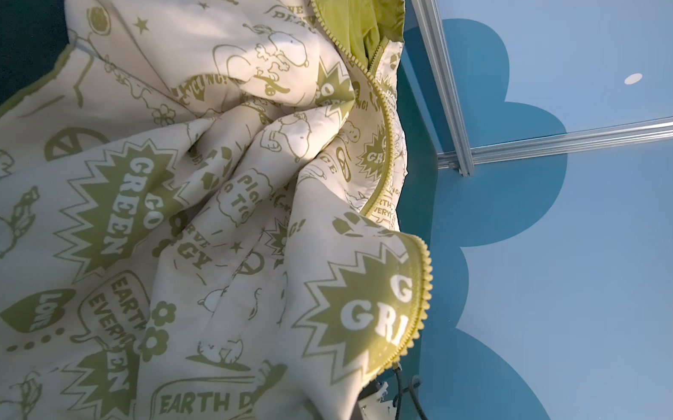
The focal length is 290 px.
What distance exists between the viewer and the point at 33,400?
118 millimetres

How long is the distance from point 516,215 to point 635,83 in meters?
0.292

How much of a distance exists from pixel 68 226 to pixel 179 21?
110 mm

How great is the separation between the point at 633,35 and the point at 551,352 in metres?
0.548

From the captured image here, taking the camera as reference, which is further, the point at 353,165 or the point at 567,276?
the point at 567,276

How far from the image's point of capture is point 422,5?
0.482 metres

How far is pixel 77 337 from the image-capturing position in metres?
0.136

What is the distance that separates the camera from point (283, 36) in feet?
0.646

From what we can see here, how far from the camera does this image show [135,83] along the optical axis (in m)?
0.164

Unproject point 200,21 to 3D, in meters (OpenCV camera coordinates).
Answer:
(-0.075, -0.095, 0.170)

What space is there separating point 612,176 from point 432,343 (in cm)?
52.7

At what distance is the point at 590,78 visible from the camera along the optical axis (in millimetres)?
552

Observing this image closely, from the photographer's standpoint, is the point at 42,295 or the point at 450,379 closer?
the point at 42,295

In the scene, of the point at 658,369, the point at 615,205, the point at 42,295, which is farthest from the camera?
the point at 615,205

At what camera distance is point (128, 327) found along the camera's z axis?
0.148m

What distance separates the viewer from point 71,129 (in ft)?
0.487

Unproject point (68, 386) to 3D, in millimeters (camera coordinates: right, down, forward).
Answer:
(-124, 76, 125)

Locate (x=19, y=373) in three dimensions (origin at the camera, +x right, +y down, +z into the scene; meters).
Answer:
(-0.140, 0.067, 0.120)

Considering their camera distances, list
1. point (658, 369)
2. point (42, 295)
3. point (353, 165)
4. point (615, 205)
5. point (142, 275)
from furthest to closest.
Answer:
1. point (615, 205)
2. point (658, 369)
3. point (353, 165)
4. point (142, 275)
5. point (42, 295)

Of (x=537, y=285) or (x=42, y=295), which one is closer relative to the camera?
(x=42, y=295)

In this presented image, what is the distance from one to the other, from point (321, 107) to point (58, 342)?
0.198 meters

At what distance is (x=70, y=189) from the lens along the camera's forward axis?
13.2 centimetres

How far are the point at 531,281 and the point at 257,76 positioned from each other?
706 mm
